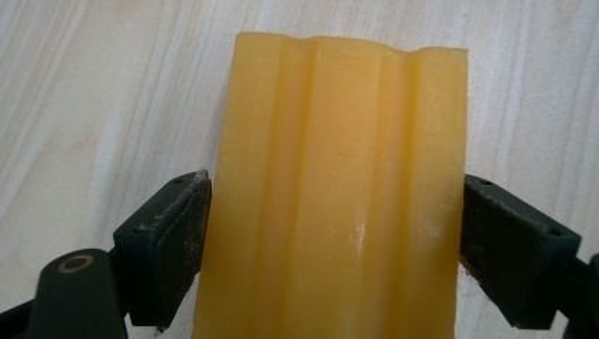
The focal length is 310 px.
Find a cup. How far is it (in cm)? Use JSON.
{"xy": [339, 175], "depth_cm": 7.5}
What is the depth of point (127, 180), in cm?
12.2
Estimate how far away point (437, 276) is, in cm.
7.4
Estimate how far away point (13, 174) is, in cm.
12.5
